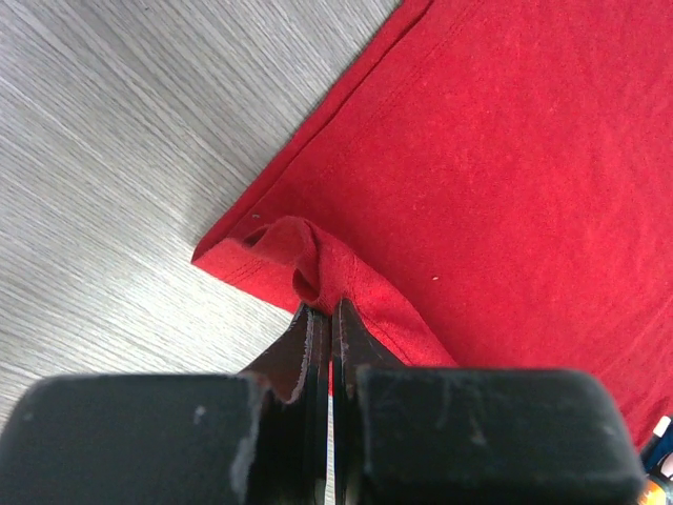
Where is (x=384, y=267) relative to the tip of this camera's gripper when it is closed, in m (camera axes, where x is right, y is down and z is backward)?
(0.034, -0.010, -0.118)

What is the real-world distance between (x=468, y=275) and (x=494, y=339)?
75 millimetres

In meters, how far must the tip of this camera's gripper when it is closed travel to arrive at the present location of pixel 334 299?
0.016

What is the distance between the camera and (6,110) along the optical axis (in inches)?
6.54

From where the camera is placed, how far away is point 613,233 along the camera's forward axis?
13.42 inches

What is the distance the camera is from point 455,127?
9.73 inches

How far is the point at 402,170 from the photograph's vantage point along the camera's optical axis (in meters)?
0.245

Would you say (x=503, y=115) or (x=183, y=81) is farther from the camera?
(x=503, y=115)

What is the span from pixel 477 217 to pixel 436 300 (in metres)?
0.065

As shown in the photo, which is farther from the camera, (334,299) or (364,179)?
(364,179)

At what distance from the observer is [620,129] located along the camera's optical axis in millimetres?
299

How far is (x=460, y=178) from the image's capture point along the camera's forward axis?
0.262 meters

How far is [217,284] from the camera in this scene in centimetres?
23.0

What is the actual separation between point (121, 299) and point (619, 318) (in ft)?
1.406

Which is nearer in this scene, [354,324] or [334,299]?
[354,324]

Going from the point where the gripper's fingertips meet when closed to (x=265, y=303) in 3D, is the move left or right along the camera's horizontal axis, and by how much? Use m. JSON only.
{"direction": "left", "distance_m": 0.039}

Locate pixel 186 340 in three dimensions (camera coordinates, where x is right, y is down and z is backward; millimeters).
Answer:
(-87, 49, -236)

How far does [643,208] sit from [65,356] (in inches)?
16.92

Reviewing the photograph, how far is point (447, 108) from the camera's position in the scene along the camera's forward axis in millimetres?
240

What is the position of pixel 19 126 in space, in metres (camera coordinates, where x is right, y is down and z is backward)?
(-0.132, -0.053, -0.170)

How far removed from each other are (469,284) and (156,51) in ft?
0.793

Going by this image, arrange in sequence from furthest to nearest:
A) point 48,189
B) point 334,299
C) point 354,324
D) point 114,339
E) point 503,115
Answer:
point 503,115 > point 114,339 > point 48,189 > point 334,299 > point 354,324

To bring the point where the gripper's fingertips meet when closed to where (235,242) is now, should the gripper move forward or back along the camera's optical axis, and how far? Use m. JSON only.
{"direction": "forward", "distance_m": 0.062}

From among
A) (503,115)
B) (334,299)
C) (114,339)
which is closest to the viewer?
(334,299)

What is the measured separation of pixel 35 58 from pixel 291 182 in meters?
0.120

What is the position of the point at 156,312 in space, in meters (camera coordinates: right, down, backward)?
(-0.098, 0.032, -0.223)

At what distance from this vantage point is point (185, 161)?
0.199 meters
